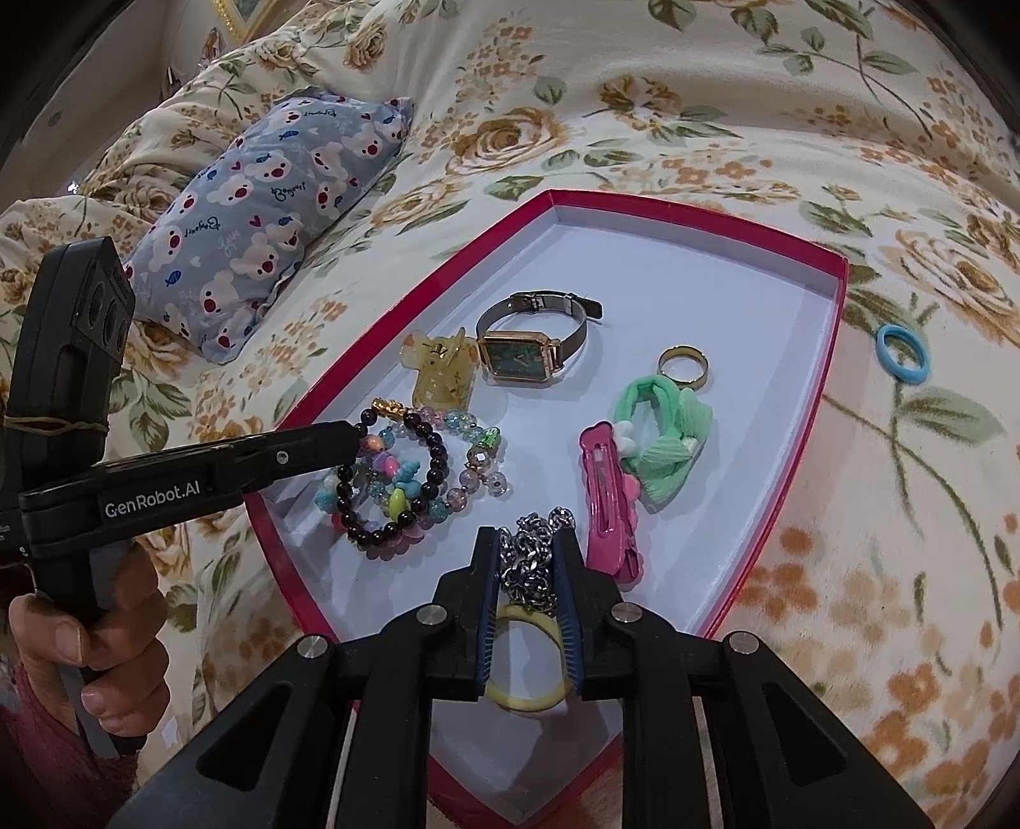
Set the gripper width for the watch: how wide is it in mm?
=> roughly 49 mm
Nearer to camera: the pink hair clip, or the watch?
=> the pink hair clip
Which of the blue patterned pillow and the red-rimmed white tray is at the front, depth-wise?
=> the red-rimmed white tray
